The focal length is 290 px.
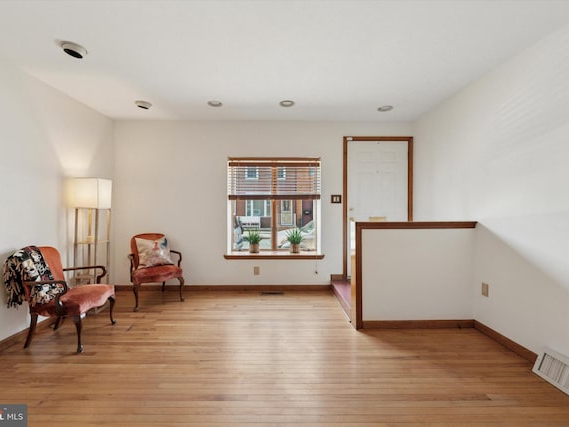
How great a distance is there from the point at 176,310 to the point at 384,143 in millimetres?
3737

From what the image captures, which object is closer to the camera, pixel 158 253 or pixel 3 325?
pixel 3 325

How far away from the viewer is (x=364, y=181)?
14.4 feet

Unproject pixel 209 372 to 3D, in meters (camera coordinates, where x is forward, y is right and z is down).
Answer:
(2.17, -0.57, 1.21)

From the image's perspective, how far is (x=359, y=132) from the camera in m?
4.34

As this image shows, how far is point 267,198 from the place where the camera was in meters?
4.34

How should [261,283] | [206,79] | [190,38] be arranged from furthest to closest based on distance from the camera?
[261,283], [206,79], [190,38]

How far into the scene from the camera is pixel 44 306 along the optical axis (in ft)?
8.00

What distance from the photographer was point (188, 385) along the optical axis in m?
2.01

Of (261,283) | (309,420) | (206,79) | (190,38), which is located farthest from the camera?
(261,283)

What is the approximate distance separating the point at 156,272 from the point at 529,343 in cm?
383

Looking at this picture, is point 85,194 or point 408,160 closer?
point 85,194

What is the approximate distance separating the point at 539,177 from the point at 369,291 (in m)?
1.71

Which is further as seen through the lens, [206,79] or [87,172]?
[87,172]

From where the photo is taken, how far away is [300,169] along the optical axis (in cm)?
435

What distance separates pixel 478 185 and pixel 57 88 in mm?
4581

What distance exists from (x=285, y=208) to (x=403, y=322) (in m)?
2.23

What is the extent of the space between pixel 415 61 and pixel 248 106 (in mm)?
1945

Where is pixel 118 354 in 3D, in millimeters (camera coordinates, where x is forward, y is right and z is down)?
(2420, -1425, 1208)

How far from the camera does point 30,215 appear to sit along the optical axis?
2771 millimetres

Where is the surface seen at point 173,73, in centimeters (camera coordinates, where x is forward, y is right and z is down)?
(275, -108, -136)

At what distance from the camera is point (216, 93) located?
10.6 ft

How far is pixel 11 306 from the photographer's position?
2.49m
